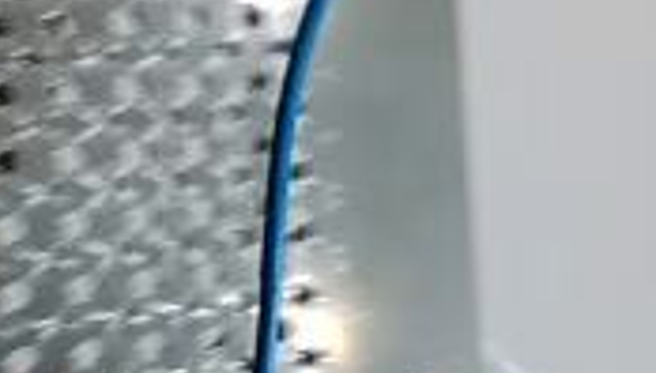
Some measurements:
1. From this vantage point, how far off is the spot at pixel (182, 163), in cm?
Approximately 35.4 cm.
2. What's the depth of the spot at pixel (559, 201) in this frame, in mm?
Its depth is about 418 mm.
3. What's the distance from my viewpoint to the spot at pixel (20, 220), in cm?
33.7 cm from the camera.
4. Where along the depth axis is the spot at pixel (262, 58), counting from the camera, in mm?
I'd say 365 mm.
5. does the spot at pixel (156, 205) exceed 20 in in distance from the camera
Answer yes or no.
No.
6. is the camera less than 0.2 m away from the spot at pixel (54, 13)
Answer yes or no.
No.
